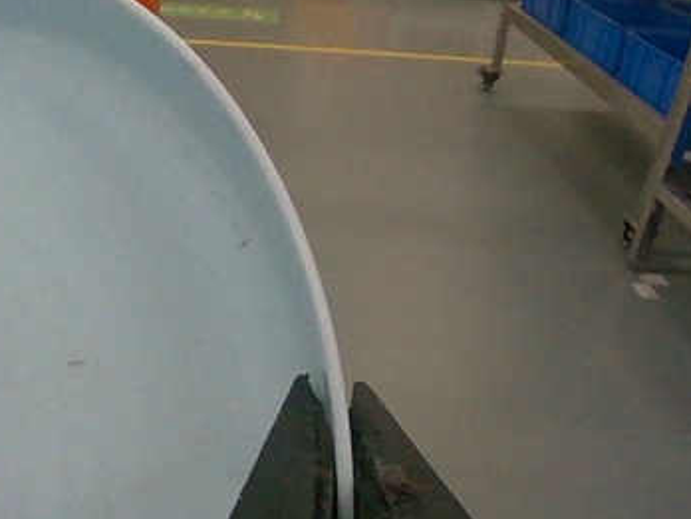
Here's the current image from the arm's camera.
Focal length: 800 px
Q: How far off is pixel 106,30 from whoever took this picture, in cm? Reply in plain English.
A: Approximately 12.1 cm.
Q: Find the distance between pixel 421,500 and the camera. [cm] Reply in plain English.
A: Its depth is about 7.9 cm.
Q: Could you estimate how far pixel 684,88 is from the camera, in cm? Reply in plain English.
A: Roughly 211.5 cm.
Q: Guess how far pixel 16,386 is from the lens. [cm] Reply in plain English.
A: Approximately 12.0 cm.
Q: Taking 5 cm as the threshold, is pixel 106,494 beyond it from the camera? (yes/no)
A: Yes
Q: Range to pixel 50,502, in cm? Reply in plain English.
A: 11.3 cm, roughly.
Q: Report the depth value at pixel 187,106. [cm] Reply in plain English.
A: Somewhere near 11.7 cm.
